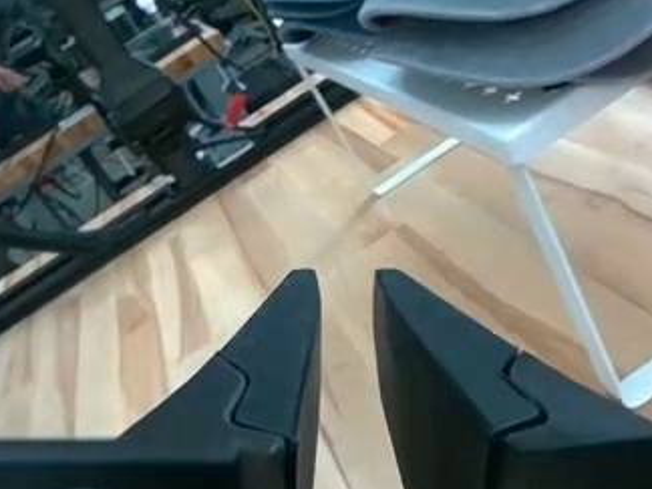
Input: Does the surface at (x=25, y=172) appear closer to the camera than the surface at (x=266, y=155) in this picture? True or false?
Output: False
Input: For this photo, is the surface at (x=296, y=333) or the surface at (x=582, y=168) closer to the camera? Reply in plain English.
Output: Of the surface at (x=296, y=333) and the surface at (x=582, y=168), the shallower in depth is the surface at (x=296, y=333).
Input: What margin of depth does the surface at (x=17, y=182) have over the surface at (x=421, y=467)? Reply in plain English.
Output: The range offset of the surface at (x=17, y=182) beyond the surface at (x=421, y=467) is 65.0 in.
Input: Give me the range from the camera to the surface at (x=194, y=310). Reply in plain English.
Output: The distance between the lens and the surface at (x=194, y=310) is 22.7 in.
